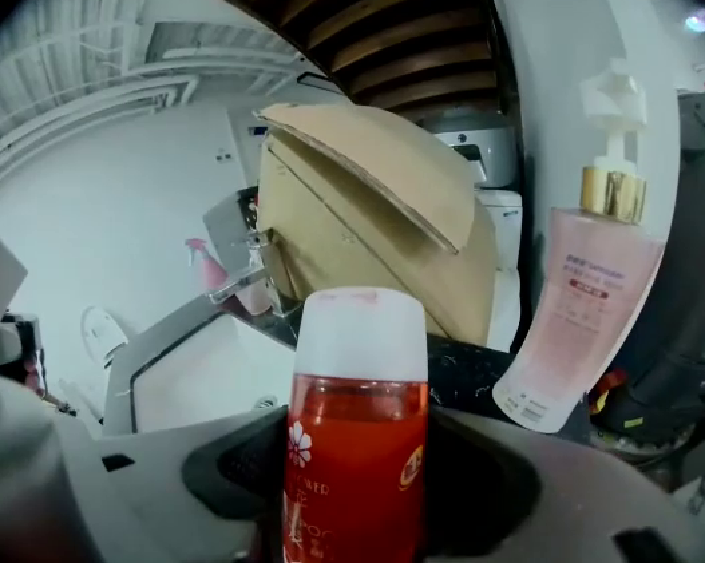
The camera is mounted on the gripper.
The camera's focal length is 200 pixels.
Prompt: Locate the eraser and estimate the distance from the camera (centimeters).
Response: No eraser visible

